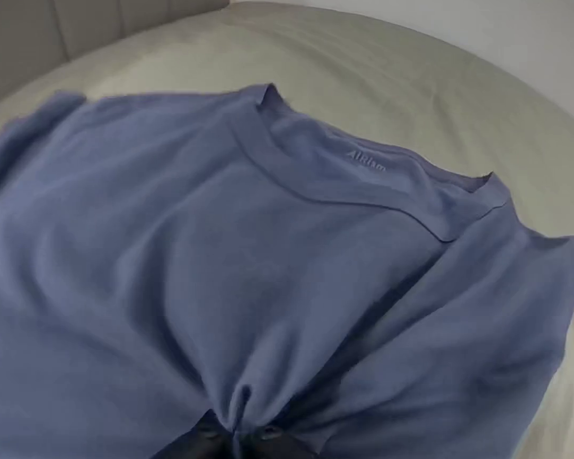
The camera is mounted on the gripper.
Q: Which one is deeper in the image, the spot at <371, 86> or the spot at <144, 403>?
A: The spot at <371, 86>.
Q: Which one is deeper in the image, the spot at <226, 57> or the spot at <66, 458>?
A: The spot at <226, 57>.
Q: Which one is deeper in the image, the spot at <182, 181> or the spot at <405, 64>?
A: The spot at <405, 64>.
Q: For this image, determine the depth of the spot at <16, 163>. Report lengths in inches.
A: About 7.0 inches.
